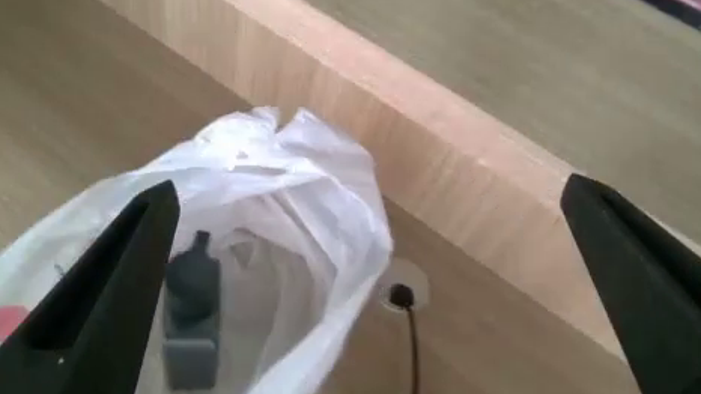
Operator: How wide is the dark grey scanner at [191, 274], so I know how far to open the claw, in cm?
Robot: Around 3.3 centimeters across.
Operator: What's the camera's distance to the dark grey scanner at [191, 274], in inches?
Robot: I'd say 11.6 inches.
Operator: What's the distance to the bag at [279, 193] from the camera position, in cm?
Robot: I'd estimate 37.2 centimeters.
